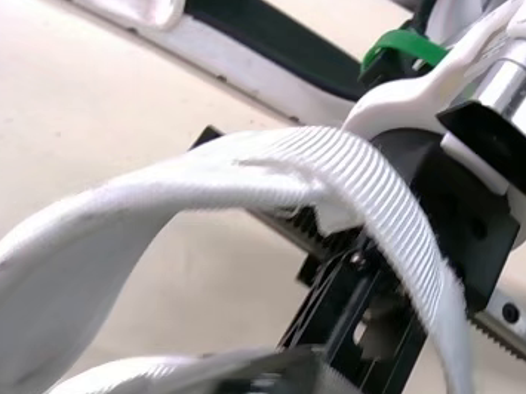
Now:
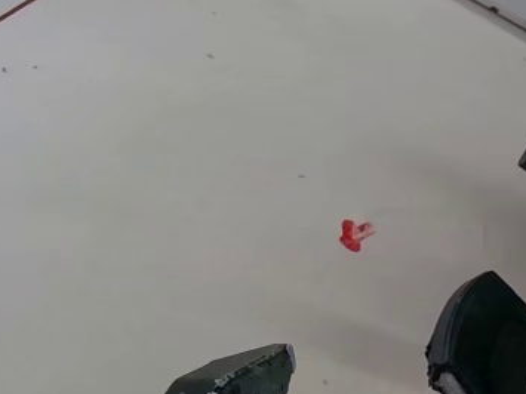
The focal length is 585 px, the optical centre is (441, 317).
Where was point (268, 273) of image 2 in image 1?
out of view
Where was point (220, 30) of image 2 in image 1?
out of view
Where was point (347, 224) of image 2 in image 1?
hidden
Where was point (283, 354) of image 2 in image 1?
on the gripper
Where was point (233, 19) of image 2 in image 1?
out of view
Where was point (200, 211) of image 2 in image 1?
out of view
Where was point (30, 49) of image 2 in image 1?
out of view
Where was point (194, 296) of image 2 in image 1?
out of view
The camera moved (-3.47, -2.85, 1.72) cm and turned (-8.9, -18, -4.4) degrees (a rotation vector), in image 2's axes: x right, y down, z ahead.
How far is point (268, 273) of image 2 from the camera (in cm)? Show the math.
Match in image 1: out of view, so can't triangulate
Depth ≈ 17.3 cm
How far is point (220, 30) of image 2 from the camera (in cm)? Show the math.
Match in image 1: out of view, so can't triangulate
Depth ≈ 22.3 cm
